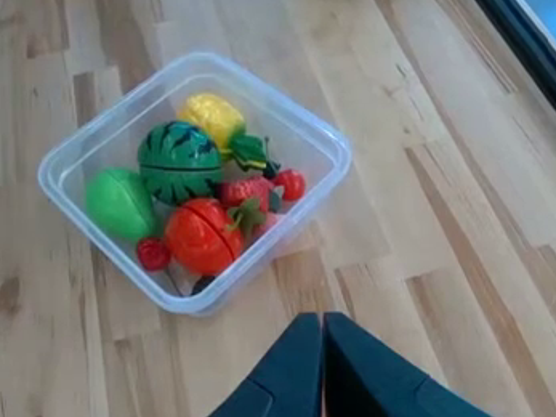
the red tomato located at (204, 241) - width	51 mm
the produce located at (178, 154) - width	56 mm
the produce located at (178, 154) distance to camera	365 mm
distance the produce located at (178, 154) to the red tomato located at (204, 241)	65 mm
camera range to the red tomato located at (204, 241)	350 mm
